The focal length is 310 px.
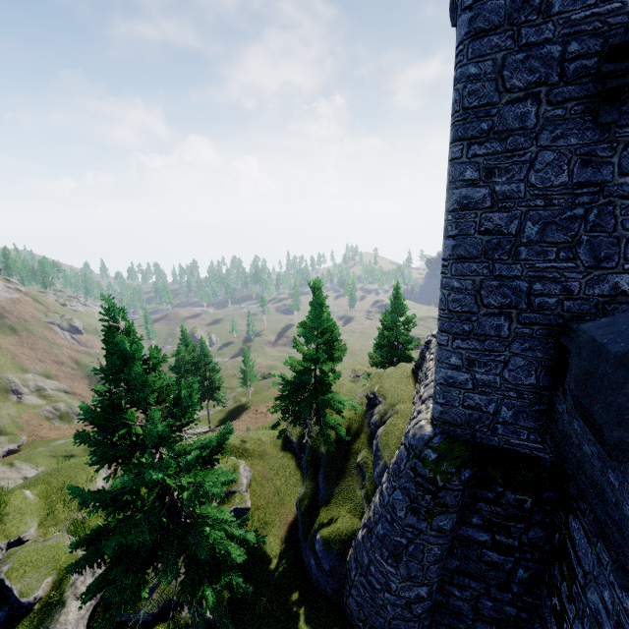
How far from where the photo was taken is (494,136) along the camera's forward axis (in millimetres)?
7340

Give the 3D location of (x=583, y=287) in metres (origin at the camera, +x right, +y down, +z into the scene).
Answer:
(6.29, -0.63, 7.36)

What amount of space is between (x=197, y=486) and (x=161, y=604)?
302 inches

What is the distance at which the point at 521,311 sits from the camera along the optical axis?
8023mm

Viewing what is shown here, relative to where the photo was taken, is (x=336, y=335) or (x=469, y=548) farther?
(x=336, y=335)

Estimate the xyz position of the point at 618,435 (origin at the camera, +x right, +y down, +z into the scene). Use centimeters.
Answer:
(461, 184, 477)

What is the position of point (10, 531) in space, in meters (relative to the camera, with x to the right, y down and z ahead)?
(-13.88, 9.89, 14.35)

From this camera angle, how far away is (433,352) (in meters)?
15.8

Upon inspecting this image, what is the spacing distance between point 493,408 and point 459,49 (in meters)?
9.14

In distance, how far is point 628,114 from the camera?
6.34 metres

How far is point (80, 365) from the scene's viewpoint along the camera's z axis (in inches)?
2968

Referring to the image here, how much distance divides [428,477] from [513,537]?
10.0ft

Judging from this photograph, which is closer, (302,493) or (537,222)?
(537,222)

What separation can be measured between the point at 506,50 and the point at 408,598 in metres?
15.1

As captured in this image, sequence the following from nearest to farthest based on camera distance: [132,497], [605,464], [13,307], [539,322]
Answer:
[605,464] → [539,322] → [132,497] → [13,307]

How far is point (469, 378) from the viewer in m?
9.01

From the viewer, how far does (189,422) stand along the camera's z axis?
10961mm

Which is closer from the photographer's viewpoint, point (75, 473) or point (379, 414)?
point (379, 414)

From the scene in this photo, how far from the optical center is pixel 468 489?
928cm

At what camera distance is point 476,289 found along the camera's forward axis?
27.3 ft

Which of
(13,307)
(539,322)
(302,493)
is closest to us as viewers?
(539,322)

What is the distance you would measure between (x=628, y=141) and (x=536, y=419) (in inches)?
265

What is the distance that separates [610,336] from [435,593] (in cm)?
1012
